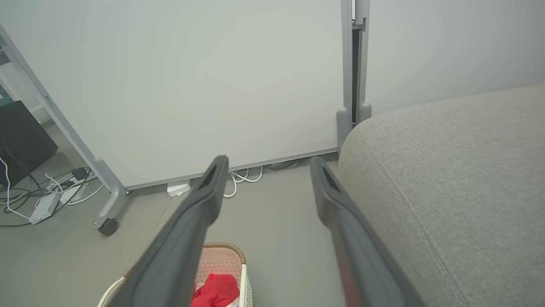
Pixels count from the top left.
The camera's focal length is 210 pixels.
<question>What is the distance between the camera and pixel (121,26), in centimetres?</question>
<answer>Approximately 55.1 cm.</answer>
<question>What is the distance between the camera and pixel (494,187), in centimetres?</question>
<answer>Approximately 21.7 cm.</answer>
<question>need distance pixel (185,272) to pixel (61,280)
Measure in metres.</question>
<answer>Approximately 0.979 m.</answer>
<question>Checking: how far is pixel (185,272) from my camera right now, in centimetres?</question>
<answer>Approximately 6.1 cm.</answer>
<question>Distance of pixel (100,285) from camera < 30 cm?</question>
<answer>No.</answer>
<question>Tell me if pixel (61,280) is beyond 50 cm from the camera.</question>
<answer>Yes.</answer>
